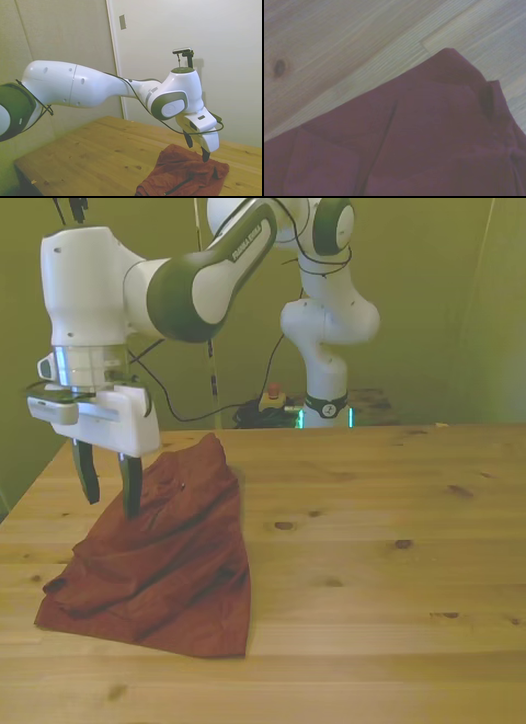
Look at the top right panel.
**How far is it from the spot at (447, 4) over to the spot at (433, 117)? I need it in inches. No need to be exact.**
5 inches

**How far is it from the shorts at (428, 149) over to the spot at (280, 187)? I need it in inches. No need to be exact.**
5 inches

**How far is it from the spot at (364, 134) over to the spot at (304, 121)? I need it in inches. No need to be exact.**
2 inches

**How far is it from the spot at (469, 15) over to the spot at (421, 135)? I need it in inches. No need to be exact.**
5 inches

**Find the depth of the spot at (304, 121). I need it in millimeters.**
283 millimeters

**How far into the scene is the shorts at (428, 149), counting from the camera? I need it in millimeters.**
259 millimeters

